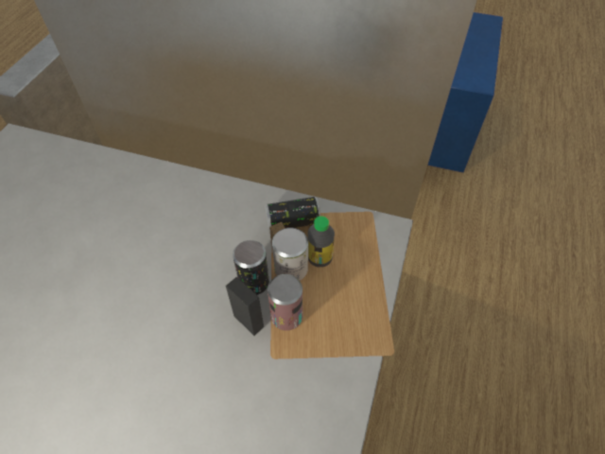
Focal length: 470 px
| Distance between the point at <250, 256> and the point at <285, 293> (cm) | 11.0 |
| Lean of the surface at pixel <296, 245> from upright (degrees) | 90 |
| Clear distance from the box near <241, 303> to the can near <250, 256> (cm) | 3.1 |
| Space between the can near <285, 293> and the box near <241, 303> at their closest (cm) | 2.0 |
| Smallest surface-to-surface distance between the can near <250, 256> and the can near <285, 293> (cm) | 4.3 |
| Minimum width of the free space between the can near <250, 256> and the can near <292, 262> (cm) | 1.8 |
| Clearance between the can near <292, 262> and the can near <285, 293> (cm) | 4.6 |
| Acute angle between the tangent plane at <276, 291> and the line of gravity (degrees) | 89 |
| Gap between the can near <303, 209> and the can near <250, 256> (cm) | 9.4 |
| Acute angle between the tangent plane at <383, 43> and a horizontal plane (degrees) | 90 |
